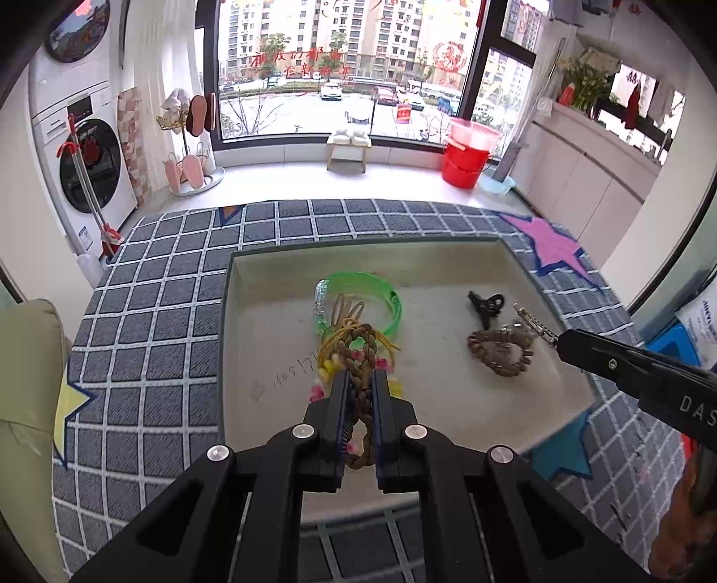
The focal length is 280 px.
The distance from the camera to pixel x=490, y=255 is 291 millimeters.
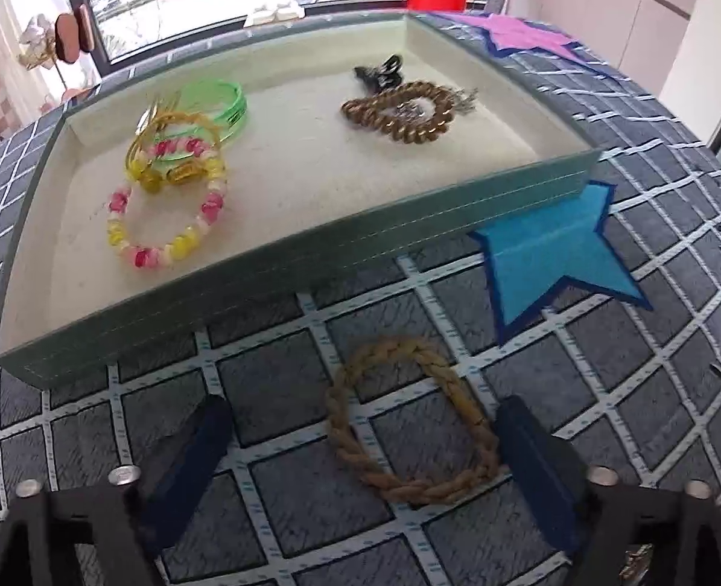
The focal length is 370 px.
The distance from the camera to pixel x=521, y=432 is 89 millimeters.
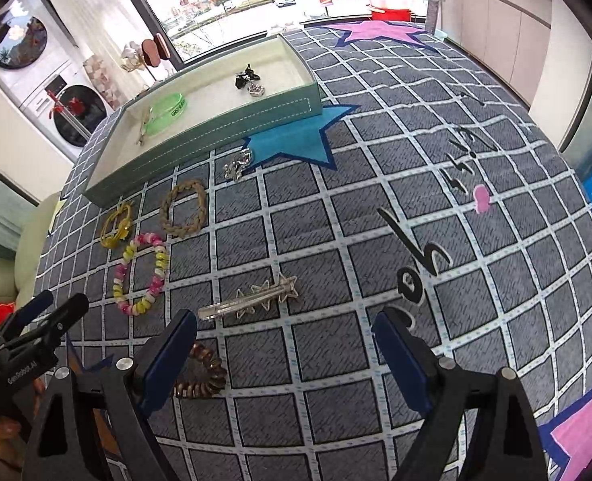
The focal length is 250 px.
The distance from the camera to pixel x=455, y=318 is 116 millimeters.
